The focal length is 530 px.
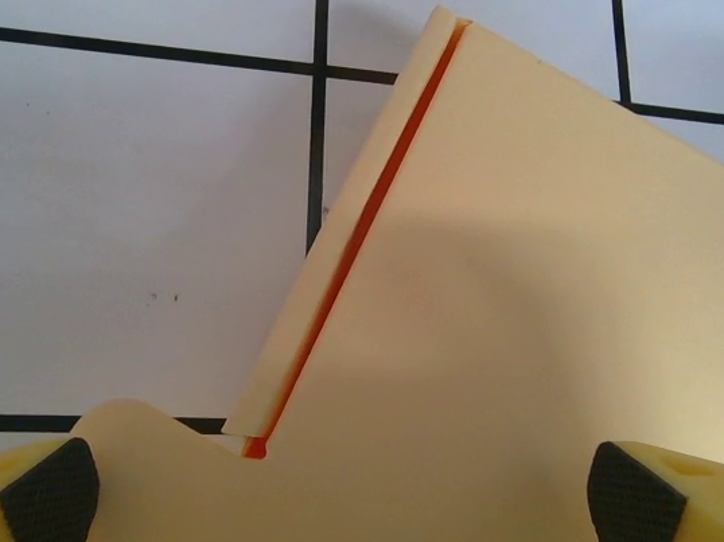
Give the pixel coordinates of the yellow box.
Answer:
[513, 284]

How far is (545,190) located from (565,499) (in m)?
0.065

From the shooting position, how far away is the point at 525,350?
113 millimetres

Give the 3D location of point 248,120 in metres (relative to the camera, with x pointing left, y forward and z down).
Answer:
(0.032, 0.147, -0.042)

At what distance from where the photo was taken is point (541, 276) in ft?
0.381

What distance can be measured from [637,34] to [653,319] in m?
0.113

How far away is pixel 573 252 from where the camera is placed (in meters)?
0.118

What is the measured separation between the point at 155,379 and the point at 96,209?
47 mm

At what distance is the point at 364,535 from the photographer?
0.103 meters

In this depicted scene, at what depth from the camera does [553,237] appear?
0.382 feet

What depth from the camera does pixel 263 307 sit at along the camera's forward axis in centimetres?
13.8

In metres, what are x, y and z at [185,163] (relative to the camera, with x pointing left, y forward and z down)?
(0.048, 0.141, -0.029)

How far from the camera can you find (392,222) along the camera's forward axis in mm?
110

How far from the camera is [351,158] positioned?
0.496ft

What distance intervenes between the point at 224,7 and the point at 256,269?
0.078 meters

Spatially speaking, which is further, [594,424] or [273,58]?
[273,58]

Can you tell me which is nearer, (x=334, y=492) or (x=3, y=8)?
(x=334, y=492)

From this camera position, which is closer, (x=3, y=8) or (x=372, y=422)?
(x=372, y=422)
